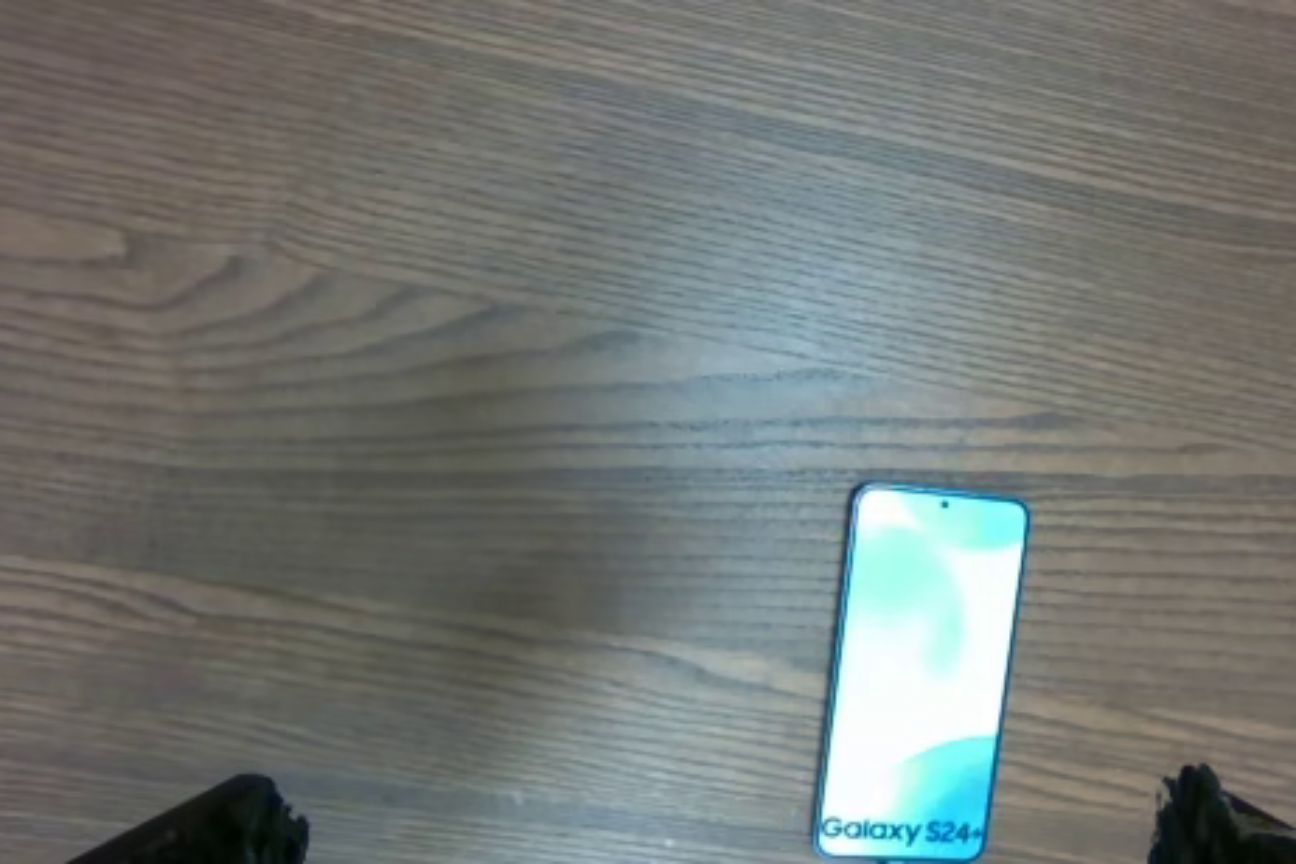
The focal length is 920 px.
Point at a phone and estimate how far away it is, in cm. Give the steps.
Pixel: (927, 674)
Edge pixels: (901, 859), (944, 489)
Size in pixels = sqrt((944 - 901)^2 + (859 - 489)^2) = 372 px
Real size ≈ 15.8 cm
Distance from the camera = focal length * real size / size in pixels = 920 * 15.8 / 372 = 39.1 cm
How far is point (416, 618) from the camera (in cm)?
35.6
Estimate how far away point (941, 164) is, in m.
0.367
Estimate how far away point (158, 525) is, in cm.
33.9
